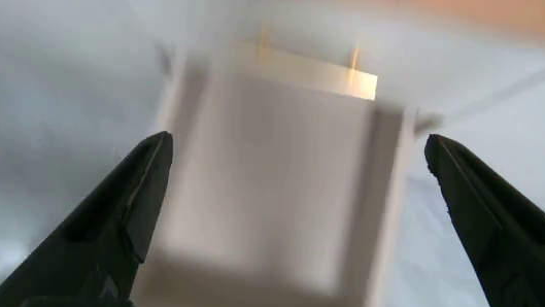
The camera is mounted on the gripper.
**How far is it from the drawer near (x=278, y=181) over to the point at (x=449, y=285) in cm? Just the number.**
60.5

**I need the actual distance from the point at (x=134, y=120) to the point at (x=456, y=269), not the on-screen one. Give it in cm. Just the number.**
93.8

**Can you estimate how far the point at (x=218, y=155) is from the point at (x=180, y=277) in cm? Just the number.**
21.9

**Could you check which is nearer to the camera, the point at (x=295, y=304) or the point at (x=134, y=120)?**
point at (x=295, y=304)

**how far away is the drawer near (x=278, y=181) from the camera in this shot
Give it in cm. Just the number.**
58.9

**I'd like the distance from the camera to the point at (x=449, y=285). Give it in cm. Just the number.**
86.8

